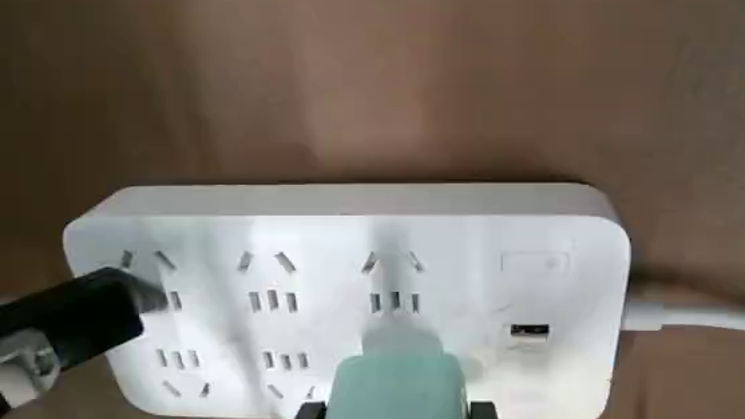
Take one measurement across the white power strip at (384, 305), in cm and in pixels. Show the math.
Real size ≈ 15.0 cm
Opposite edges: (169, 305), (622, 305)
Apparent size = 622 - 169 = 453 px
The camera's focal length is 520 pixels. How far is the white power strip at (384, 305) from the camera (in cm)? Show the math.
Depth = focal length · real size / apparent size = 520 · 15.0 / 453 = 17.2 cm
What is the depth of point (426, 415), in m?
0.14
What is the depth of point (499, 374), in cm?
17.9
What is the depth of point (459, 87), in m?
0.16
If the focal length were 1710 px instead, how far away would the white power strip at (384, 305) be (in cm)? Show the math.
Depth = focal length · real size / apparent size = 1710 · 15.0 / 453 = 56.6 cm
